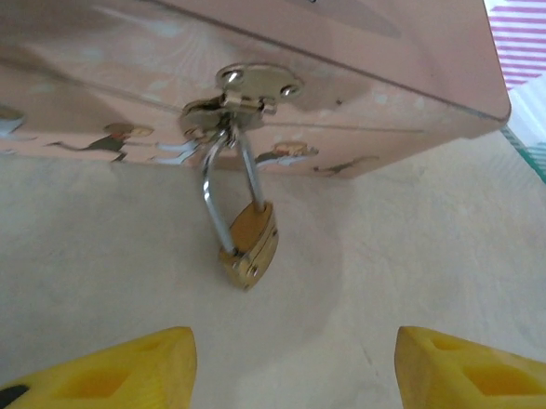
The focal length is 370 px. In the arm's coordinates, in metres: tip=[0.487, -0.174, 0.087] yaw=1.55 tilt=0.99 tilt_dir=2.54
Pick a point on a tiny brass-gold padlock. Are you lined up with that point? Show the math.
Tiny brass-gold padlock: pixel (248, 243)
Going straight down, the gripper lands at: (192, 342)
Offset right in the picture: about 0.007 m
Offset up in the picture: about 0.035 m
Picture right, in the arm's axes = (cos(yaw), sin(yaw)) = (cos(1.55), sin(1.55)) = (0.021, 1.000)
Picture up, in the arm's axes = (-sin(yaw), cos(yaw)) = (-1.000, 0.021)
Move = offset right * picture right + offset up * picture up = 0.007 * (0.021, 1.000) + 0.035 * (-1.000, 0.021) = (-0.035, 0.008) m
Goal = tip + move = (0.487, -0.174) + (-0.035, 0.008) = (0.452, -0.166) m
Distance to move = sqrt((-0.035)^2 + 0.008^2) = 0.036 m
Lined up (within 0.02 m)? 0.036 >= 0.02, so no
